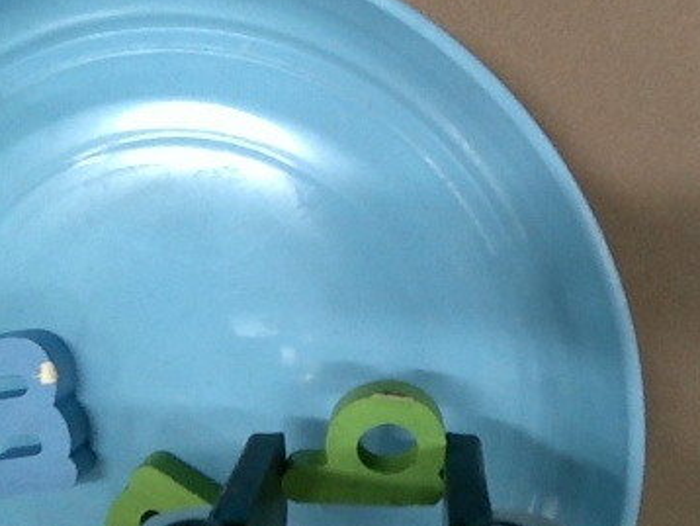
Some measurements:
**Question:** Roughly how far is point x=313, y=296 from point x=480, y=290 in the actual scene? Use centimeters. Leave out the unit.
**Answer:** 3.7

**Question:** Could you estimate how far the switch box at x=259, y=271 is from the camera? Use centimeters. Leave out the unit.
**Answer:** not in frame

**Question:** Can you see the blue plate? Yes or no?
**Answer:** yes

